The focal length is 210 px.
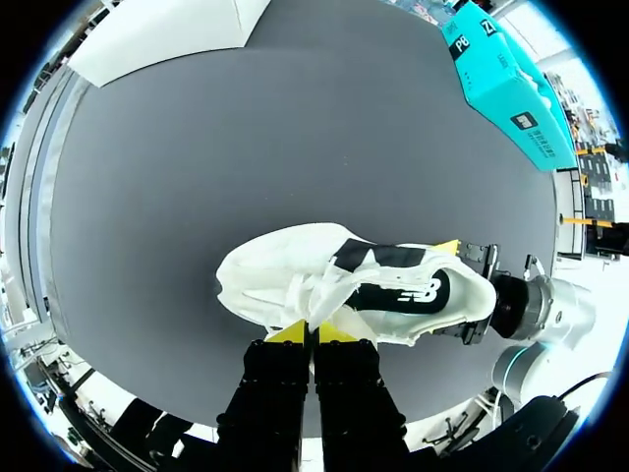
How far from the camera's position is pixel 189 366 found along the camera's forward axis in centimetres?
23.5

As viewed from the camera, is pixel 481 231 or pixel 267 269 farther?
pixel 481 231

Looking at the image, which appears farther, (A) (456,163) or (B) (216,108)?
(A) (456,163)

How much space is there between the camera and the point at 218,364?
23.9 cm

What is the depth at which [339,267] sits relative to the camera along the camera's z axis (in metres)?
0.174

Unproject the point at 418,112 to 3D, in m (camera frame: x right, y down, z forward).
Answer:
(0.159, -0.194, 0.240)

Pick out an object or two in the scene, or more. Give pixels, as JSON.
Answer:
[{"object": "shoe tongue", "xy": [332, 287]}]

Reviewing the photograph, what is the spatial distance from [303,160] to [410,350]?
31.8 cm

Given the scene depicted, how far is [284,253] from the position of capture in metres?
0.188

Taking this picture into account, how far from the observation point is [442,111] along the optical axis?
24.4 centimetres

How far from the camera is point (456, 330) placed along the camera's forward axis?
0.206 metres

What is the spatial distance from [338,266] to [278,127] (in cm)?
17.8

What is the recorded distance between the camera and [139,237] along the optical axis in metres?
0.212

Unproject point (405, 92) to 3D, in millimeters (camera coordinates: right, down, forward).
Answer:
(142, -227, 235)

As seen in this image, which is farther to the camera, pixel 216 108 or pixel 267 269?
pixel 216 108

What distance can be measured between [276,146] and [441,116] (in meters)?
0.269

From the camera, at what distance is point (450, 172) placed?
0.253 metres

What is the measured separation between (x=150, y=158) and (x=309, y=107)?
226 mm
